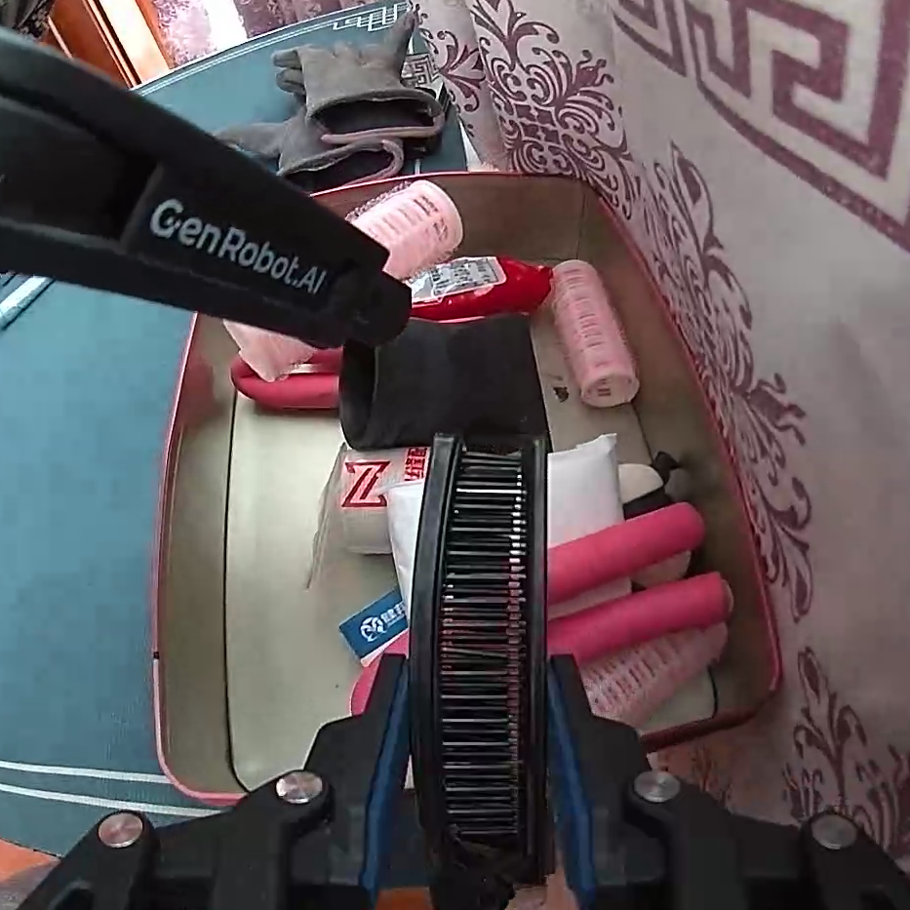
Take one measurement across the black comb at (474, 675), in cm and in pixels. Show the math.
True span ≈ 2.6 cm
Edges: (410, 676), (544, 675)
Span in pixels = sqrt((544 - 410)^2 + (676 - 675)^2) = 134 px
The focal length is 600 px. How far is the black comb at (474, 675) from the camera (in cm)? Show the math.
Depth = focal length * true span / span in pixels = 600 * 2.6 / 134 = 11.6 cm
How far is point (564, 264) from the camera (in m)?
0.259
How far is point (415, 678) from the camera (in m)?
0.112
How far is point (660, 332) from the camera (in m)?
0.220
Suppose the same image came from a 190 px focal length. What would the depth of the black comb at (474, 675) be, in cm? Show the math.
Depth = focal length * true span / span in pixels = 190 * 2.6 / 134 = 3.7 cm
